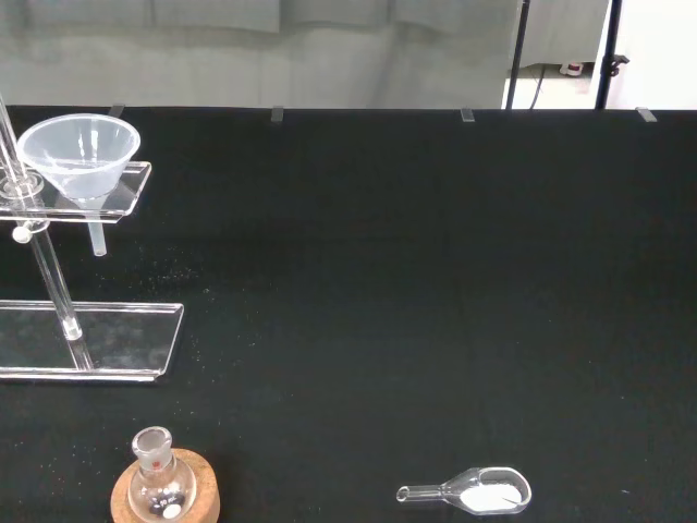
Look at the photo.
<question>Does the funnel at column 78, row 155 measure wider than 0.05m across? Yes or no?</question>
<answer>Yes.</answer>
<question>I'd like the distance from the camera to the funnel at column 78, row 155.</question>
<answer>0.550m.</answer>
